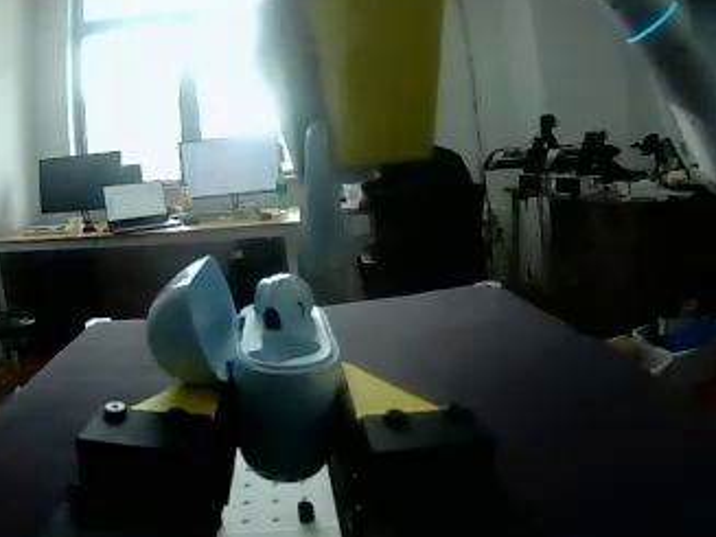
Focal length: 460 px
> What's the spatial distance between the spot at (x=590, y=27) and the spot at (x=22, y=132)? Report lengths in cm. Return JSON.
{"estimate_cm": 370}
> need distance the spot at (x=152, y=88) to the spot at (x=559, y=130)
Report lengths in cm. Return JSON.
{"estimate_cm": 259}
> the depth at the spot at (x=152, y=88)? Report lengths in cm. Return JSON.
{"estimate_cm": 255}
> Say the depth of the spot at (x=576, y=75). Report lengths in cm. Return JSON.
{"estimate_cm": 246}
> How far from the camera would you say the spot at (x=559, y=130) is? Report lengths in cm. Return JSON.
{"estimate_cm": 256}
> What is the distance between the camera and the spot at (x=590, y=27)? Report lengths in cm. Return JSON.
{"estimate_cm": 236}
